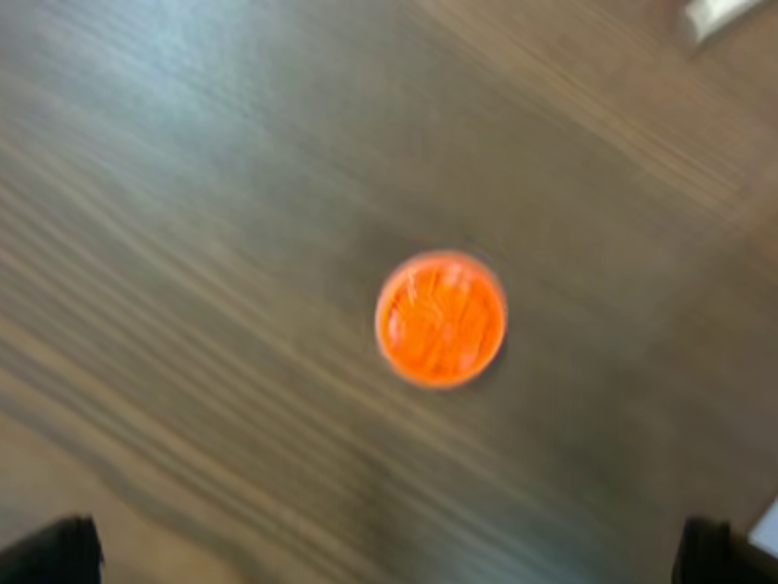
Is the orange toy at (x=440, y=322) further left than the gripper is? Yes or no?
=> no
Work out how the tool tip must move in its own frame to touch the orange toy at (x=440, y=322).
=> right by 20 mm / down by 27 mm / forward by 143 mm
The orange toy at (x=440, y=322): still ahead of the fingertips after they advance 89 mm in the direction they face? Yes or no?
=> yes
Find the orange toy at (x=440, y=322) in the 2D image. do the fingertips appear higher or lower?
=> lower
